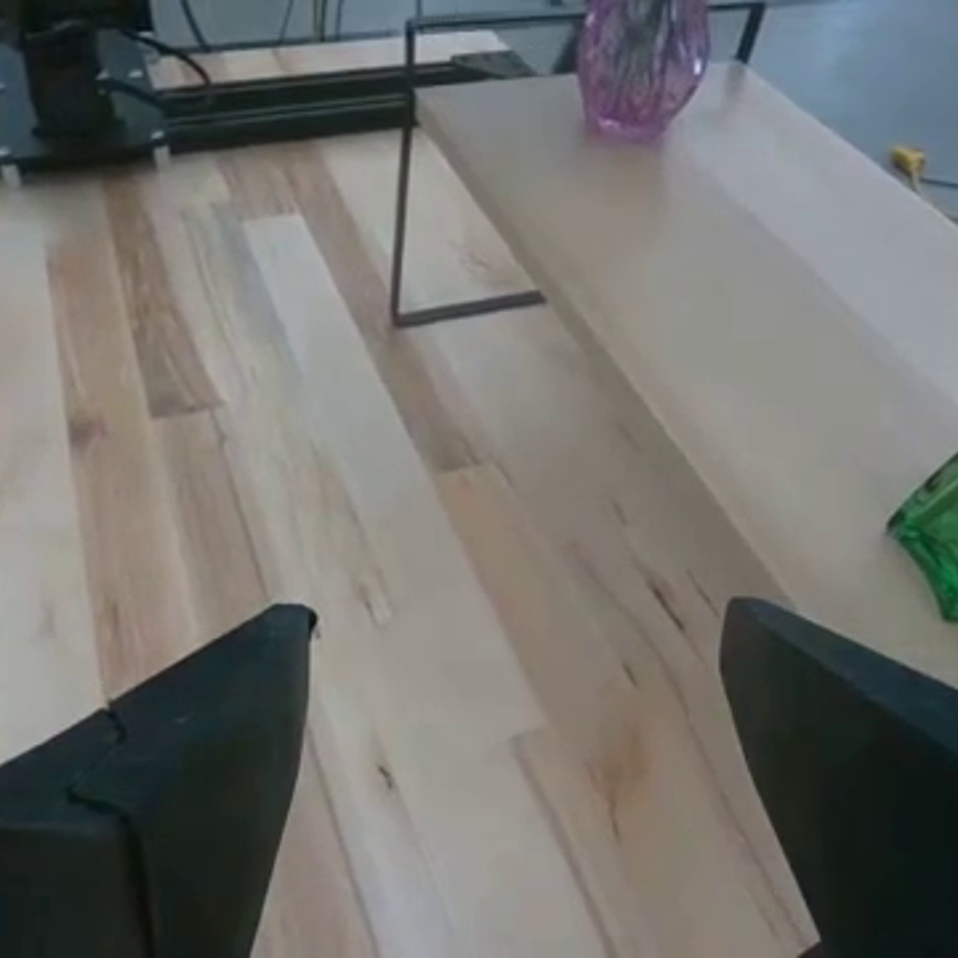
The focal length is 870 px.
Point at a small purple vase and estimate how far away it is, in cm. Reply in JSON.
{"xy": [642, 51], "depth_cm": 38.5}
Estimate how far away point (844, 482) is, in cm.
27.1
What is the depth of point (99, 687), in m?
0.37
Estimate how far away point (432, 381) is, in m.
0.51
